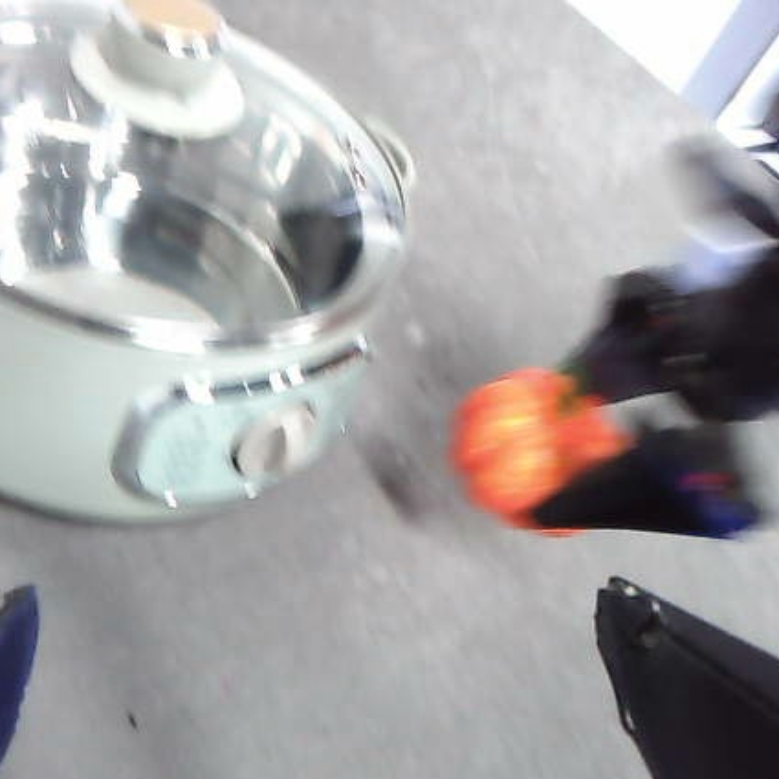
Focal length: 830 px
in gripper frame, up/down to the lid at pixel (x=204, y=200), in m? Roughly is fine.
up 0.03 meters

How far back from the lens is the pot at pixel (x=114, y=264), in m? Roughly is fine.
0.50 meters

Quick one: depth of the lid at pixel (x=204, y=200), in m? Roughly is fine.
0.48 meters

Estimate how far the lid at pixel (x=204, y=200) sits to the left or right of the gripper tips. Give it in m. Roughly is fine.
left 0.07 meters

